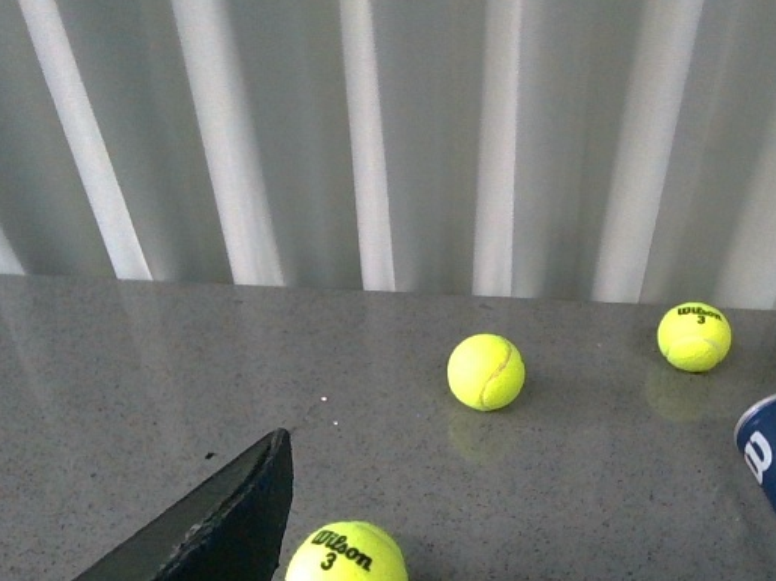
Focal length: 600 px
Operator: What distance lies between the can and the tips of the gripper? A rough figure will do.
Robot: Approximately 376 mm.
